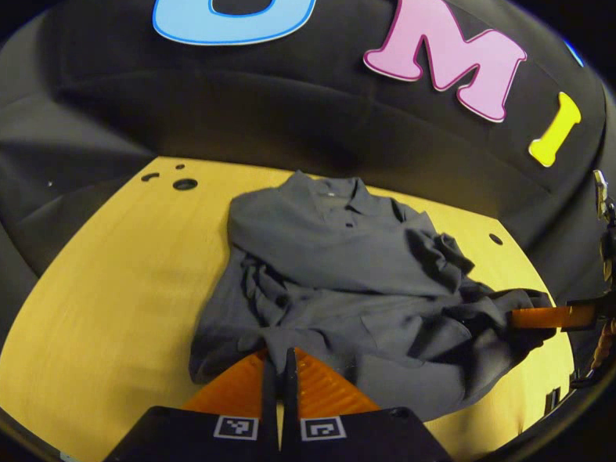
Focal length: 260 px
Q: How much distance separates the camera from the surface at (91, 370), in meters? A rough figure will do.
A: Around 0.15 meters
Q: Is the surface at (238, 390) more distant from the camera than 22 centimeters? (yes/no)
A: No
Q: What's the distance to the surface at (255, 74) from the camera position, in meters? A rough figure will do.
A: Around 0.37 meters
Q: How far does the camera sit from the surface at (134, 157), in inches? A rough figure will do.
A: Around 21 inches
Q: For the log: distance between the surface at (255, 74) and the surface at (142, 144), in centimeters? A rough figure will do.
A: Around 36 centimeters
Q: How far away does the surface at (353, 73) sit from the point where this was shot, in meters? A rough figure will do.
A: Around 0.36 meters
